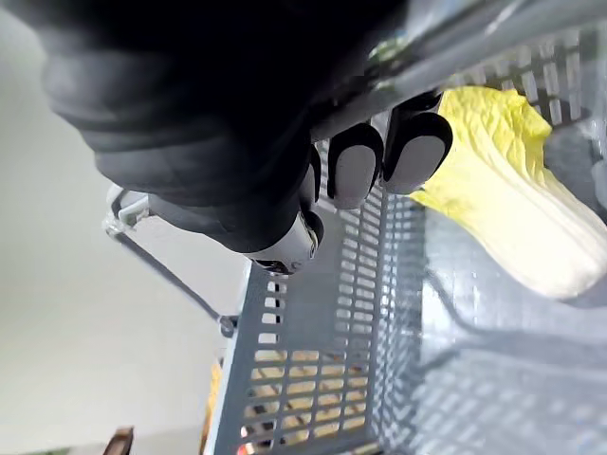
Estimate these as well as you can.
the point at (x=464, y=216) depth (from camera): 0.256 meters
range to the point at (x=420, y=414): 0.270 meters
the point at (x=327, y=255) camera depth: 0.287 meters
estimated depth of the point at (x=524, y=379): 0.228 meters
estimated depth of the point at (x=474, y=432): 0.237 meters
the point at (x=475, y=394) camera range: 0.248 meters
